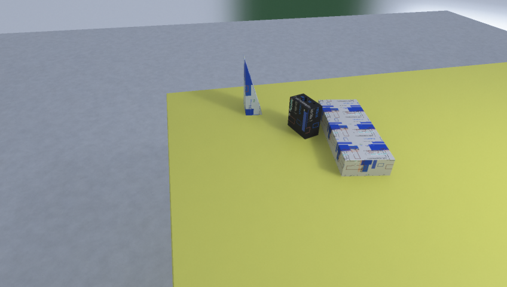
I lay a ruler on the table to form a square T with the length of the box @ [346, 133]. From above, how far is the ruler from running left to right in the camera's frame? 3 deg.
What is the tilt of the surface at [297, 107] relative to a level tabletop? 90 deg.
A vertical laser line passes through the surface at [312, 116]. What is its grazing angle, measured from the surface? 0 deg.
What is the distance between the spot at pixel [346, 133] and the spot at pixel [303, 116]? 10 centimetres.
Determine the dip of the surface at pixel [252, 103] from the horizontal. 90 deg.
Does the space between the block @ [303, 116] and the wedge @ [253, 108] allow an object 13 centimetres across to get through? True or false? False.
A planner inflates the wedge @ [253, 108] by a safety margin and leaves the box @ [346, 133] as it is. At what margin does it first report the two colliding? 15 centimetres.
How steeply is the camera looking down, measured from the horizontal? 35 deg.
